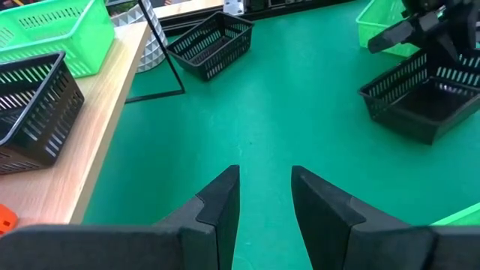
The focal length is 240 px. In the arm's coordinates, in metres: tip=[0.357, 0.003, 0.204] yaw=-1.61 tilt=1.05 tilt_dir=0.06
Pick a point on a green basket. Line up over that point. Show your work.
Green basket: at (52, 25)
Where the gripper would land: below the picture
Offset right in the picture ≈ -0.282 m
Offset up in the picture ≈ 0.280 m
Picture right, in the arm's axes = (cos(yaw), sin(yaw)) = (cos(-1.61), sin(-1.61)) = (-0.039, -0.999)
Picture up, in the arm's axes = (-sin(yaw), cos(yaw)) = (0.999, -0.039)
Move = offset right · picture right + offset up · picture up = -0.282 · (-0.039, -0.999) + 0.280 · (0.999, -0.039) = (0.291, 0.271) m
New position = tip + move = (0.357, 0.003) + (0.291, 0.271) = (0.648, 0.274) m
Distance to move = √(0.291² + 0.271²) = 0.398 m
Lined up to begin with (within 0.02 m)? 0.398 ≥ 0.02, so no
